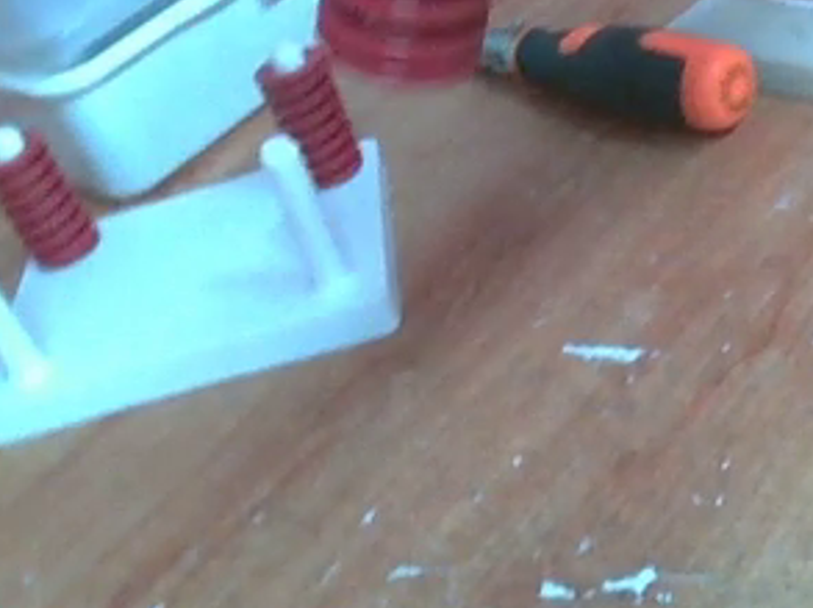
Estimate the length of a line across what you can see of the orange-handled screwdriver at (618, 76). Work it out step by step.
Actual size ≈ 3.7 cm
Opposite edges: (611, 116), (629, 26)
Size in pixels = √((629 − 611)² + (116 − 26)²) = 92 px
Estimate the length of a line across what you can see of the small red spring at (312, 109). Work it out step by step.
Actual size ≈ 5.7 cm
Opposite edges: (285, 50), (344, 179)
Size in pixels = √((344 − 285)² + (179 − 50)²) = 142 px
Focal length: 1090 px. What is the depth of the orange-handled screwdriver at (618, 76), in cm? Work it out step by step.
Depth = focal length × actual size ÷ size in pixels = 1090 × 3.7 ÷ 92 = 43.8 cm
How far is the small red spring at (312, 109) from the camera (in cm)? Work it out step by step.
Depth = focal length × actual size ÷ size in pixels = 1090 × 5.7 ÷ 142 = 43.8 cm
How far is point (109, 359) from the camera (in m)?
0.394
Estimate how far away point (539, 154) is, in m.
0.459
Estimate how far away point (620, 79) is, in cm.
43.8
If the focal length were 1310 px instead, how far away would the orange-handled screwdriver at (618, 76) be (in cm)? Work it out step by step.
Depth = focal length × actual size ÷ size in pixels = 1310 × 3.7 ÷ 92 = 52.7 cm
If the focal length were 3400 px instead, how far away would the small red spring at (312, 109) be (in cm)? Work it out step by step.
Depth = focal length × actual size ÷ size in pixels = 3400 × 5.7 ÷ 142 = 136.5 cm
